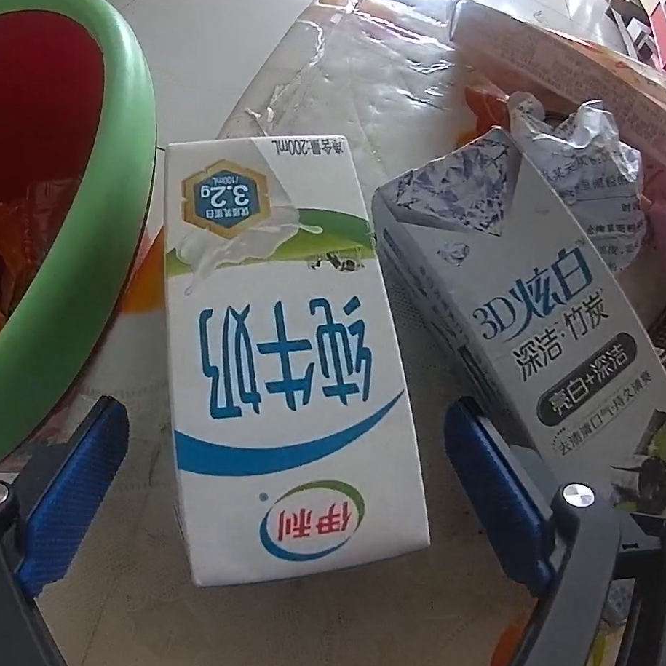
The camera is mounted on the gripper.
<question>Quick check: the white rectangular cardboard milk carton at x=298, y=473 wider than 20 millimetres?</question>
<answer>yep</answer>
